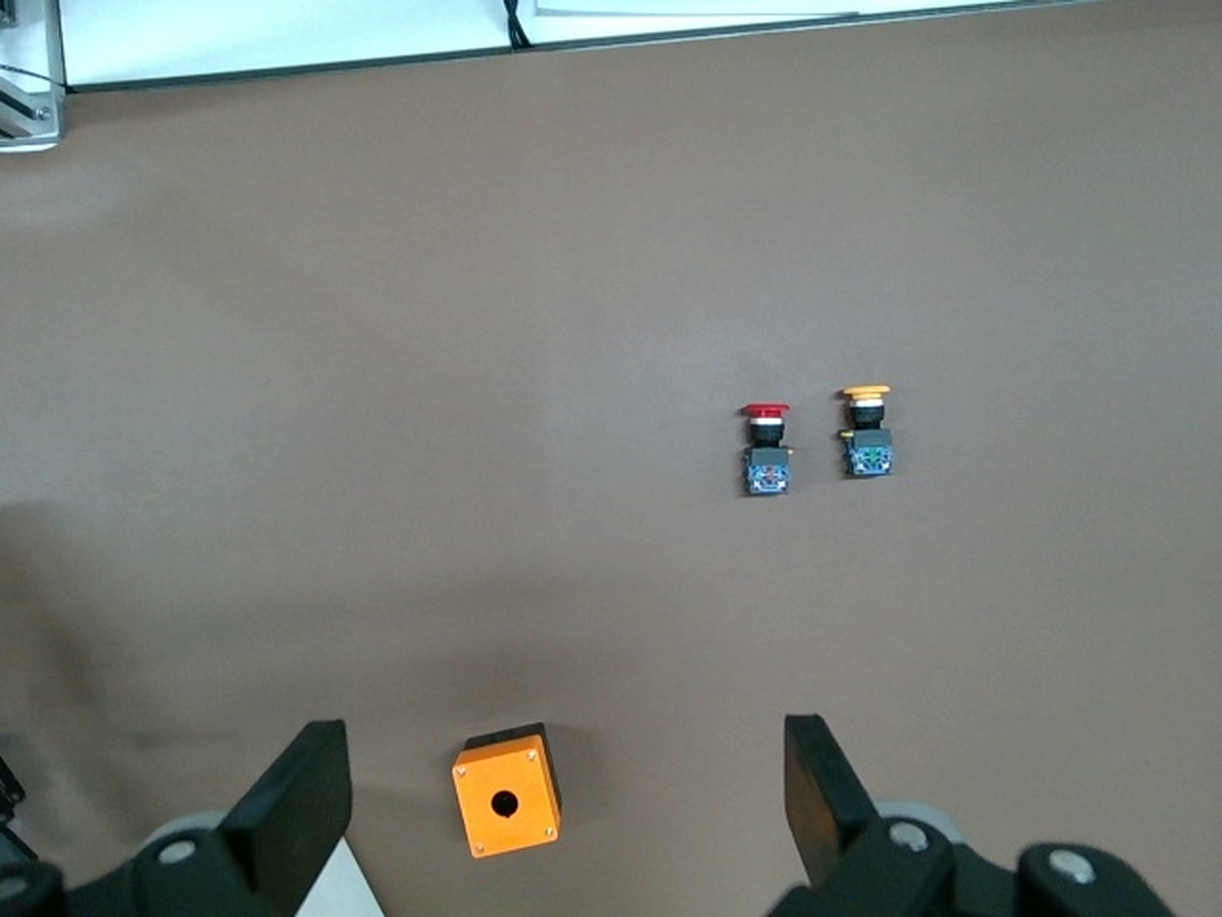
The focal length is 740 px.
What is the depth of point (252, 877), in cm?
11.1
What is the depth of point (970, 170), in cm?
65.0
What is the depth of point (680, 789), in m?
0.659
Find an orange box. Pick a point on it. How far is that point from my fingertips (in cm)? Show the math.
Where the fingertips would meet: pixel (566, 730), depth ~ 16.4 cm
Orange box: pixel (506, 788), depth ~ 59.7 cm
Forward = object depth - fingertip depth = 59.7 - 16.4 = 43.3 cm
Right of the fingertips ~ -7.7 cm
Down from the fingertips ~ 20.5 cm
Distance = sqrt(forward**2 + right**2 + down**2) = sqrt(43.3**2 + (-7.7)**2 + 20.5**2) = 48.5 cm
